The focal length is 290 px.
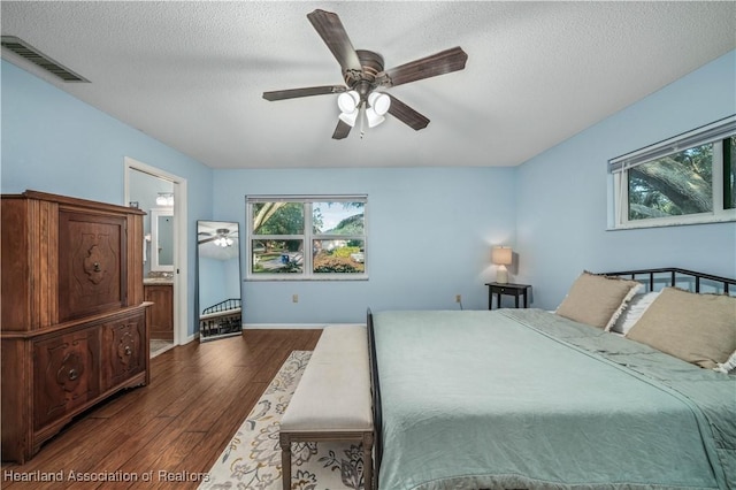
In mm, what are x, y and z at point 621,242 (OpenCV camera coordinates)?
(2431, -28, 2742)

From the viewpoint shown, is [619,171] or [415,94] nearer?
[415,94]

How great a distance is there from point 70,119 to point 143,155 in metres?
0.78

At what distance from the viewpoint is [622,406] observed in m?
1.19

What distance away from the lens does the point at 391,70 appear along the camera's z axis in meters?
1.62

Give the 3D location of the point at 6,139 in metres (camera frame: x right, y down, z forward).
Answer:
(-2.45, -0.71, 1.94)

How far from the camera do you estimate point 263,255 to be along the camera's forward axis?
186 inches

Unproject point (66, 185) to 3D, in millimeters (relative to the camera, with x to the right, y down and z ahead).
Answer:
(-2475, -486, 2346)

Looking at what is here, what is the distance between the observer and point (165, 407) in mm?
2303

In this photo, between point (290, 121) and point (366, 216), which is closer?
point (290, 121)

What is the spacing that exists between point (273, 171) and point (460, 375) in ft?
13.5

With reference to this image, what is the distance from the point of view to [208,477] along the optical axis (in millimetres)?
1611

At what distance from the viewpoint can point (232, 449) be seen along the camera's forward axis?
6.00ft

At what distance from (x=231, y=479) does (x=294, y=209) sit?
144 inches

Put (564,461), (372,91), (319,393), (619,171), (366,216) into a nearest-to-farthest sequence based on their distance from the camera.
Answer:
1. (564,461)
2. (319,393)
3. (372,91)
4. (619,171)
5. (366,216)

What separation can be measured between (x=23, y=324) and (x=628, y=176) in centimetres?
487

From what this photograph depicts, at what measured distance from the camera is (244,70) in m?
2.02

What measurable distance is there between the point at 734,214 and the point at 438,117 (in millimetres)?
2227

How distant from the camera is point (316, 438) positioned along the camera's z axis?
1.38m

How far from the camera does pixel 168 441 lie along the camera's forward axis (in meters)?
1.91

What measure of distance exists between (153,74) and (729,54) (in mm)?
3941

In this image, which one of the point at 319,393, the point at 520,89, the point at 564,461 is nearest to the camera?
the point at 564,461
